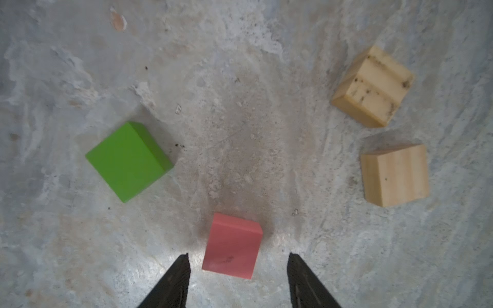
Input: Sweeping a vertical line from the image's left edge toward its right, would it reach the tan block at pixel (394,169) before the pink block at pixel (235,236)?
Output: no
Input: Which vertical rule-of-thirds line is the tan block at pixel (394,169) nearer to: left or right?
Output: right
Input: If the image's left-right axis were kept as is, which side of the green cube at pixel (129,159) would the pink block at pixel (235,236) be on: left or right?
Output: right
